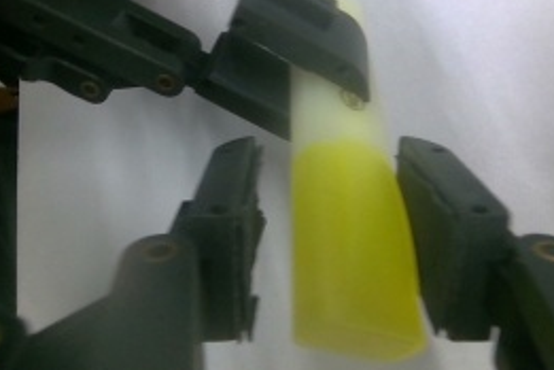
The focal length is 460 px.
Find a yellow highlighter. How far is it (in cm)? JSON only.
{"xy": [357, 311], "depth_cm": 7.4}
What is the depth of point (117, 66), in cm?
12.1
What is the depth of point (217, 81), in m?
0.124
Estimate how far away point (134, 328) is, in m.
0.056
